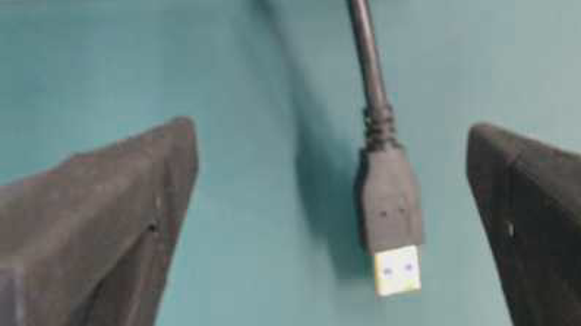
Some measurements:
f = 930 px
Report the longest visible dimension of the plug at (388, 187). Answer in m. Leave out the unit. 0.042
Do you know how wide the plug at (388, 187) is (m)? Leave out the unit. 0.017
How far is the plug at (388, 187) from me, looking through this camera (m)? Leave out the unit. 0.246
